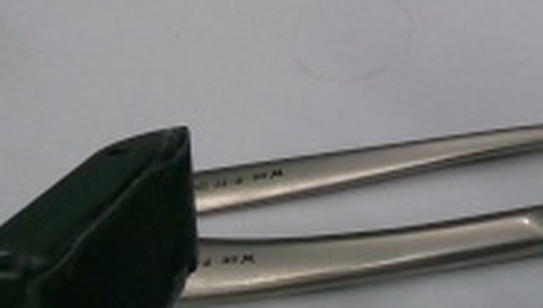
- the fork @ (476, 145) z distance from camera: 16.0 cm
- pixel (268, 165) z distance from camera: 17.7 cm
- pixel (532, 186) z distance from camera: 15.1 cm
